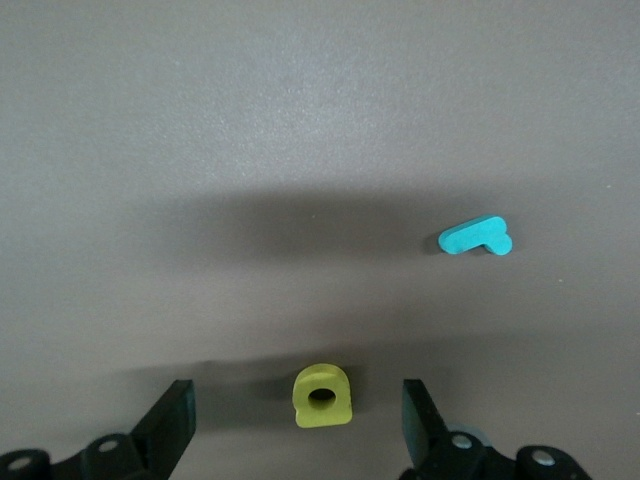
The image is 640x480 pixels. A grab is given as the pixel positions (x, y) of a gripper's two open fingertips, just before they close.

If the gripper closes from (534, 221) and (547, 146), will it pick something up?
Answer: No

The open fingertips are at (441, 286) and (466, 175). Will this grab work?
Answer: Yes

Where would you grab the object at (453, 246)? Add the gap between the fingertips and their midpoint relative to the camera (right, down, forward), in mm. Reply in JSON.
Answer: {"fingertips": [[467, 285], [482, 180]], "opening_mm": 43, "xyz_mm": [61, -4, 156]}

